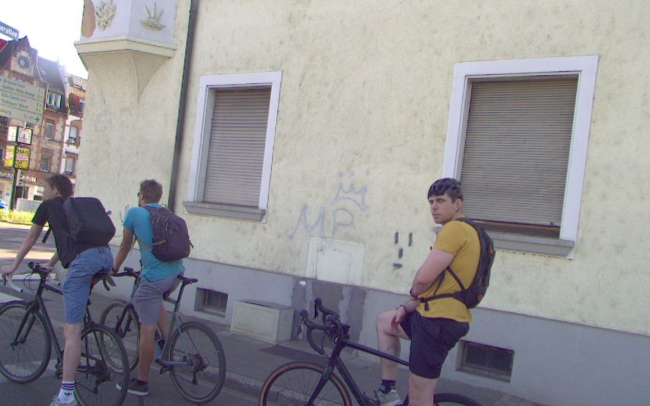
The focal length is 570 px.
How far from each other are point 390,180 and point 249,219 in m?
2.15

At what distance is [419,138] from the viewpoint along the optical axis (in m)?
7.11

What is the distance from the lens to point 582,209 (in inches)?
244

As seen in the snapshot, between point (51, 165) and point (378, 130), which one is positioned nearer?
point (378, 130)

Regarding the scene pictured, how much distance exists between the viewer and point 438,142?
7008mm

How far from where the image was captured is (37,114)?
10951 millimetres

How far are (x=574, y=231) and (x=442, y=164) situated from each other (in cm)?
164

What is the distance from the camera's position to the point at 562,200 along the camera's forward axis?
21.1ft

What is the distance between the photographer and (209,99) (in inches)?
350

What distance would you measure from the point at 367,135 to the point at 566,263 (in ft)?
9.22

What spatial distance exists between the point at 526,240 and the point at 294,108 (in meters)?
3.55

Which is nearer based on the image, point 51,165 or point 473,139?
point 473,139

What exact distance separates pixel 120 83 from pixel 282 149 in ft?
11.5

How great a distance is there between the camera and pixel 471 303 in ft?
11.5

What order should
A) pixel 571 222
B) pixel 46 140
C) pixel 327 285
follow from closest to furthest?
pixel 571 222, pixel 327 285, pixel 46 140

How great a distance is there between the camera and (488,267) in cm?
350

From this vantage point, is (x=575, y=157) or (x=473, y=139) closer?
(x=575, y=157)

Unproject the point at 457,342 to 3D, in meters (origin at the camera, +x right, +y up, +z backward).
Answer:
(0.80, -0.81, -3.44)

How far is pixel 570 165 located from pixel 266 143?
4.00 m

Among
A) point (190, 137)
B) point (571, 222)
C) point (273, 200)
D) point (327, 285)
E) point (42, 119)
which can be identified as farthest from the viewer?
point (42, 119)

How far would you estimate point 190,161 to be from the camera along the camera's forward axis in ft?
29.2

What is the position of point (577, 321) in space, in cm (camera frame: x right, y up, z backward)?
(265, -120, -608)

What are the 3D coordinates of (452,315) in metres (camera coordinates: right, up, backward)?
(0.76, -0.65, -3.44)
